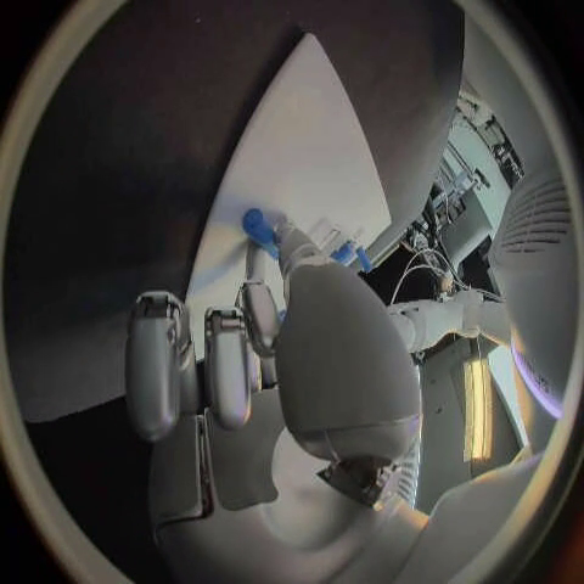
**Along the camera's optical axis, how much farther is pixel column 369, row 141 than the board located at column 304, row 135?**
26 mm.

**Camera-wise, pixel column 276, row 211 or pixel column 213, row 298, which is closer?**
Pixel column 276, row 211.

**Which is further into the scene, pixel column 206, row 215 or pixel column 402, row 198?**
Pixel column 402, row 198.

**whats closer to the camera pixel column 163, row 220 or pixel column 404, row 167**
Pixel column 163, row 220.

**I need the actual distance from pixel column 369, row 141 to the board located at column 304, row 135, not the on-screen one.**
66 mm.

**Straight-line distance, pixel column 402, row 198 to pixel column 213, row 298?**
342 mm.

